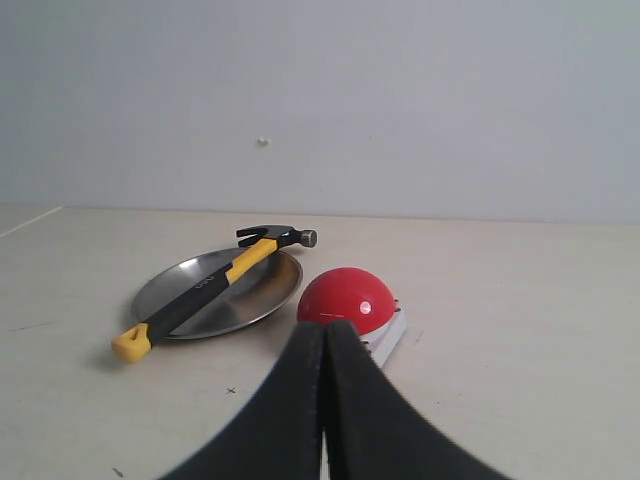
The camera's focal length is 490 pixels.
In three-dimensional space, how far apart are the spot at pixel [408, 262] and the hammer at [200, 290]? Approx. 0.256m
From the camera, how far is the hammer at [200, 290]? Approx. 0.550m
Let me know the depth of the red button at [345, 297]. Approx. 0.439m
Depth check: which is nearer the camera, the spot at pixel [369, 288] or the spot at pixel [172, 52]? The spot at pixel [369, 288]
